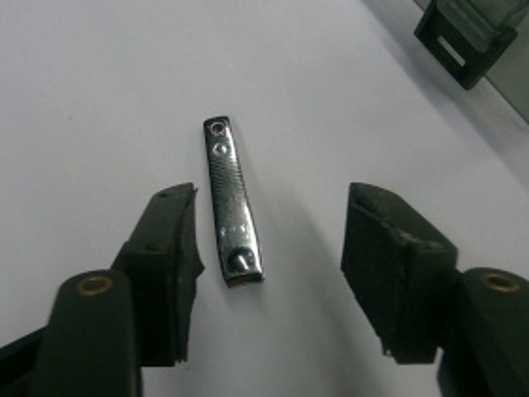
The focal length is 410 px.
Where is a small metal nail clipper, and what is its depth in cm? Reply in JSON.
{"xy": [232, 202], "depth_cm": 12.8}
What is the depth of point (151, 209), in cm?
9.2
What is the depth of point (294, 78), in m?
0.142
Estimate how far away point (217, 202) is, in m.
0.129
